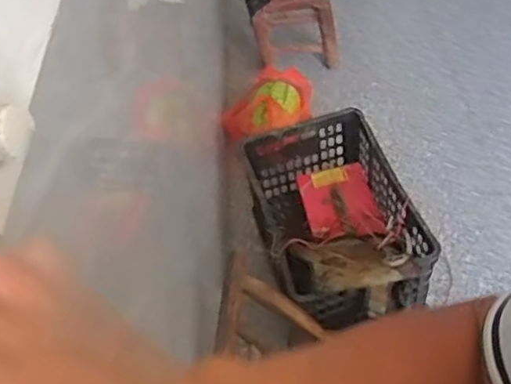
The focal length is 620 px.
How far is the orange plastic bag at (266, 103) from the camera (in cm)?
193.4
